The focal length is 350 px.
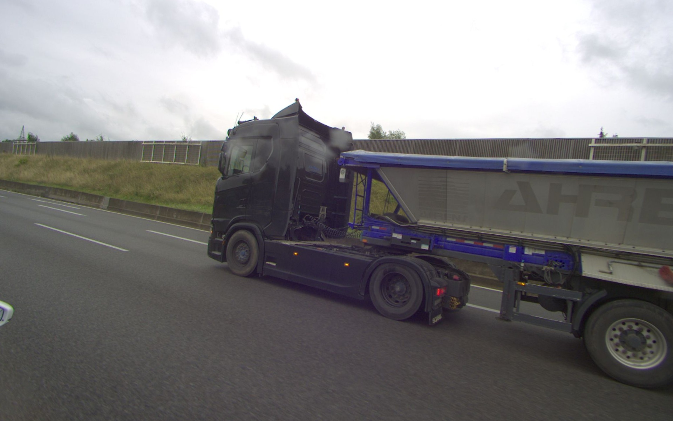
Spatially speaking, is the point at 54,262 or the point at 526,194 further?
the point at 54,262

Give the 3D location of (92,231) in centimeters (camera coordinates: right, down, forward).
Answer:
(-871, 39, 1224)

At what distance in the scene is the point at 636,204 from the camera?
457 centimetres

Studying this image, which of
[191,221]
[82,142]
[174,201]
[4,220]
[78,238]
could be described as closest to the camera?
[78,238]

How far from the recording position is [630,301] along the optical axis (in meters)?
4.82

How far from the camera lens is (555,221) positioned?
5154mm

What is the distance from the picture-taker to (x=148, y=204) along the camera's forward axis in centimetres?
2821

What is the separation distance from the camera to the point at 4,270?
5.62 m

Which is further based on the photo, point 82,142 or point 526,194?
point 82,142

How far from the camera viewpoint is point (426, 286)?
5.99 meters

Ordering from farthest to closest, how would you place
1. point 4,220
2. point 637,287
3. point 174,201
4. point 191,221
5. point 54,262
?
point 174,201 > point 191,221 > point 4,220 > point 54,262 > point 637,287

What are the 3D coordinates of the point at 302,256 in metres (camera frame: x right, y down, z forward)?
(-0.72, 0.71, 6.96)

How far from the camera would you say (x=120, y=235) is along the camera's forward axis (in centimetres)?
1212

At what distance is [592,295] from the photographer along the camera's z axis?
459 centimetres

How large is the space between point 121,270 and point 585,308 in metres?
7.83

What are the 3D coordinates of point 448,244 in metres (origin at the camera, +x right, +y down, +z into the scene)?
(1.98, 0.43, 6.21)

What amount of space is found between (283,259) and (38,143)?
7036cm

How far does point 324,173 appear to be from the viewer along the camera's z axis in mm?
6923

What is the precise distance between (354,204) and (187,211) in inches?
638

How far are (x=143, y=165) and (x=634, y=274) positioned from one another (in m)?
41.1

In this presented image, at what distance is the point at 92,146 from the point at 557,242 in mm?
56330

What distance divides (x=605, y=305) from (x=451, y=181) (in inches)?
103

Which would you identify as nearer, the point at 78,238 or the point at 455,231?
the point at 455,231
